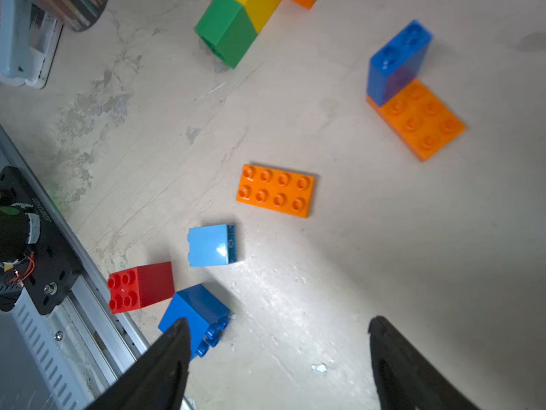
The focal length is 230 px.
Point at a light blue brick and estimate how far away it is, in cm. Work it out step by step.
Location: (210, 244)
Opposite edges: (189, 246), (236, 244)
Apparent span = √((236 − 189)² + (246 − 244)²) = 47 px
Actual span ≈ 4.1 cm
Distance from the camera = focal length × actual span / apparent span = 230 × 4.1 / 47 = 20.1 cm
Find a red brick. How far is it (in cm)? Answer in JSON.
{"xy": [141, 287], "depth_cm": 19.0}
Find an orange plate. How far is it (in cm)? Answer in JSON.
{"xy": [413, 106], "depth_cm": 16.6}
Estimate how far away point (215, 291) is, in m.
0.208
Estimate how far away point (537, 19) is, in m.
0.157
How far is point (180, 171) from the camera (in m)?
0.234
